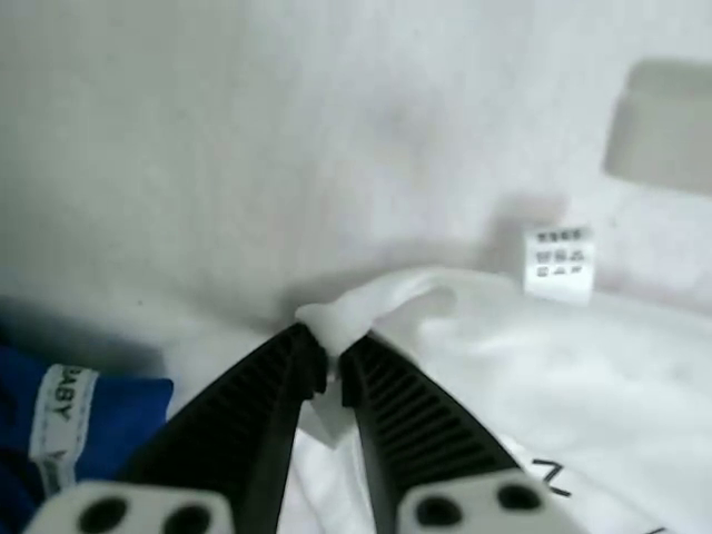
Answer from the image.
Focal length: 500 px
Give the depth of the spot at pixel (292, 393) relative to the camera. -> It's 4.4in away.
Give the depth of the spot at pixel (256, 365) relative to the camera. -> It's 4.5in away.
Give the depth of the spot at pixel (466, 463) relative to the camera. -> It's 3.5in away.
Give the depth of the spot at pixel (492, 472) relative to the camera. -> It's 3.4in away.
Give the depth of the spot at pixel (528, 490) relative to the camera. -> It's 3.1in away.
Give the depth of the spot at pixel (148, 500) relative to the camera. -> It's 2.9in away.
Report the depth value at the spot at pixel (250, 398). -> I'd say 4.1in.
